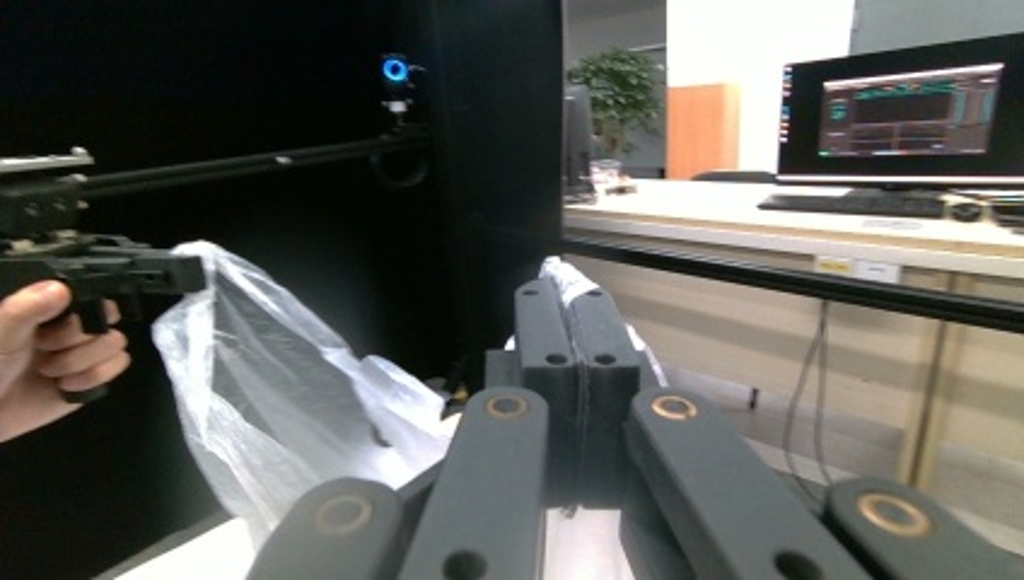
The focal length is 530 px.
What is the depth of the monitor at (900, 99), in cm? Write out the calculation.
Physical size: about 34.2 cm
Endpoints: (900, 51), (900, 182)
Apparent size = 182 - 51 = 131 px
Depth = focal length * physical size / apparent size = 530 * 34.2 / 131 = 138.4 cm
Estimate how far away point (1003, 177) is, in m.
1.30
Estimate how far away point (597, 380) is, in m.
0.08
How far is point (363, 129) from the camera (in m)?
1.51
